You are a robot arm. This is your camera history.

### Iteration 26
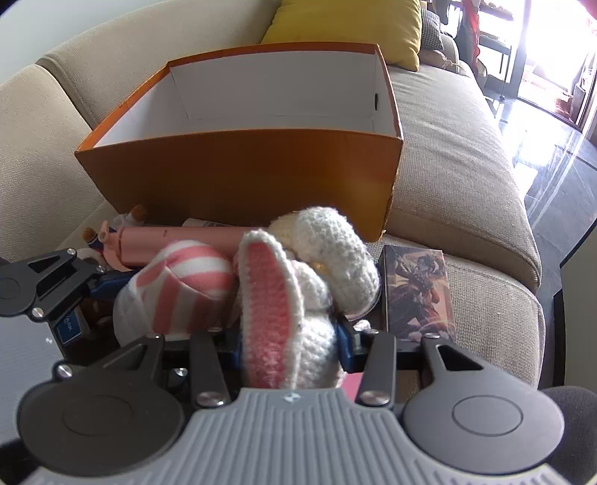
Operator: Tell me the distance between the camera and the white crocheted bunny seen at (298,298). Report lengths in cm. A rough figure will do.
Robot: Approximately 9 centimeters
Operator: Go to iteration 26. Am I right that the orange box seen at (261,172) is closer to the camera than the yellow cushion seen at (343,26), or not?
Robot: Yes
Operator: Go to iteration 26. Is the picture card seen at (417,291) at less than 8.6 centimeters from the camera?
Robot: No

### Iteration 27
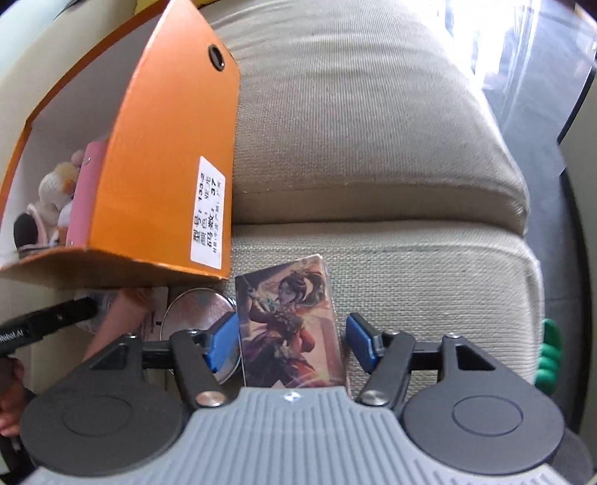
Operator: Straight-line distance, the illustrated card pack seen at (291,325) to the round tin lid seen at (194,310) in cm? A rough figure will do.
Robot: Approximately 8 centimeters
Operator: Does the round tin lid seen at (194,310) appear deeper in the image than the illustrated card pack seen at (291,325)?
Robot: Yes
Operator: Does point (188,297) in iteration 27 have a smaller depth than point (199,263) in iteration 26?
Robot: No
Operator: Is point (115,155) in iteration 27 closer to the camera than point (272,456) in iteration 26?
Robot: No
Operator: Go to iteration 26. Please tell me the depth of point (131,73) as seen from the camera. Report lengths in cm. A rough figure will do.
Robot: Approximately 37 centimeters
